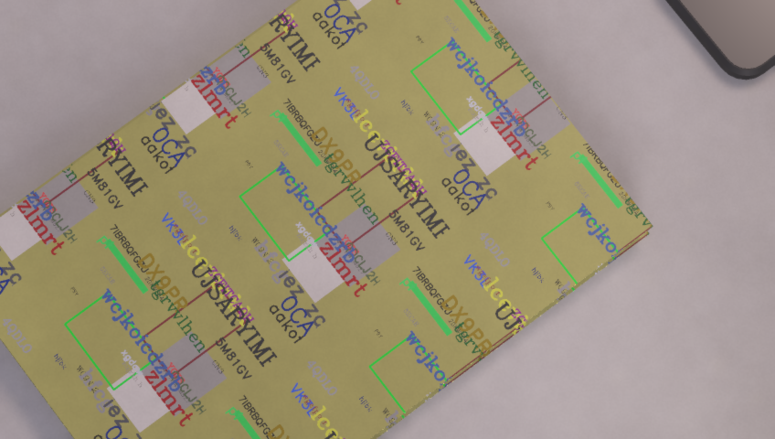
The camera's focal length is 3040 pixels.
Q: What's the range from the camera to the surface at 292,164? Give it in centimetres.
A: Around 98.8 centimetres.
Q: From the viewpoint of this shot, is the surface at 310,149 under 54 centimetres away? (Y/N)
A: N.
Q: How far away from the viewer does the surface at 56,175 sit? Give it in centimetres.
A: Around 98.6 centimetres.
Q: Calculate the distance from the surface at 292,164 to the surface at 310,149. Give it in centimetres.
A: Around 0.7 centimetres.
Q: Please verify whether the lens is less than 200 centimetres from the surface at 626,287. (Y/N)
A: Y.
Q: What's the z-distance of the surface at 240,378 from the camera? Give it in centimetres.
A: Around 97.2 centimetres.
